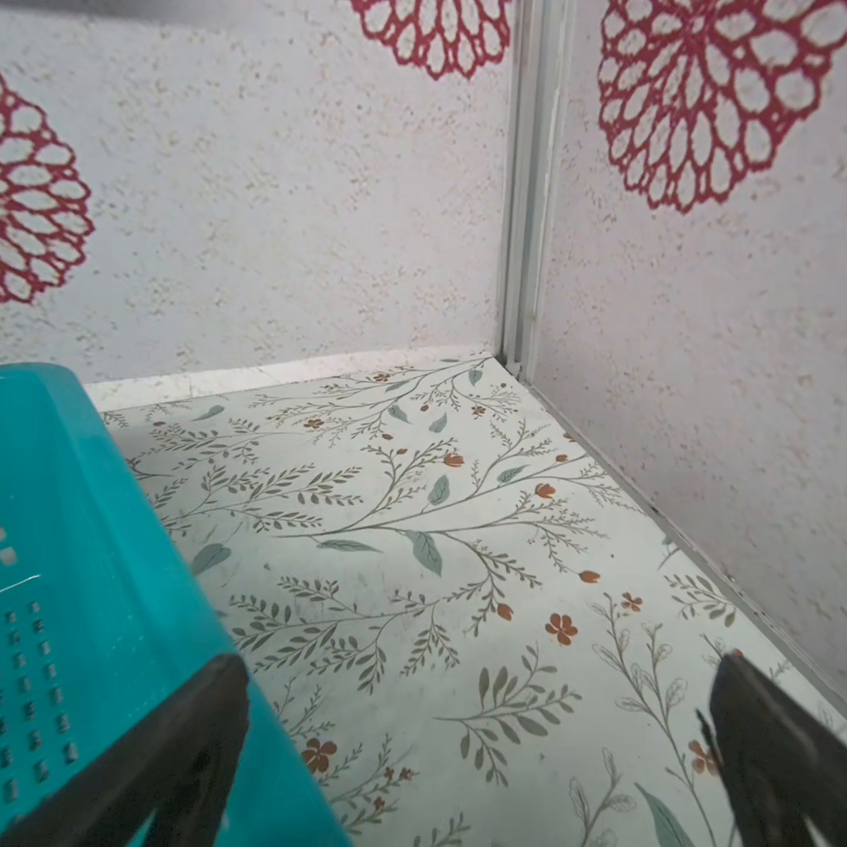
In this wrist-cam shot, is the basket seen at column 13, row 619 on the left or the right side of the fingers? I'm going with left.
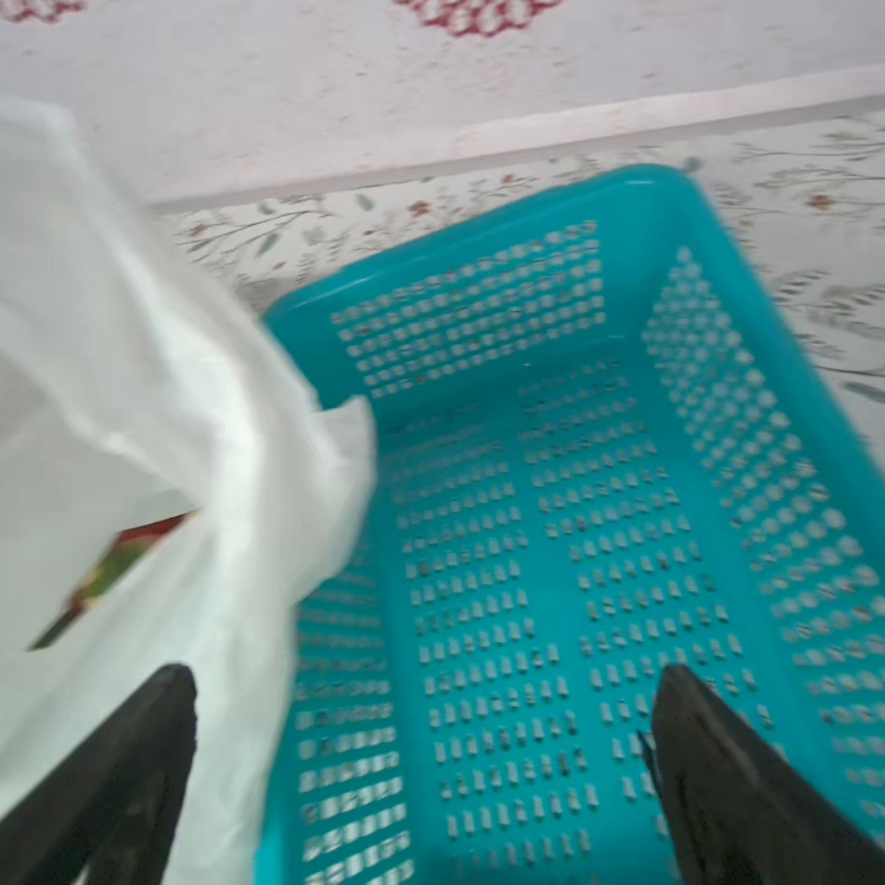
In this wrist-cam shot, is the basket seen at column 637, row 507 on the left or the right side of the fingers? I'm going with right.
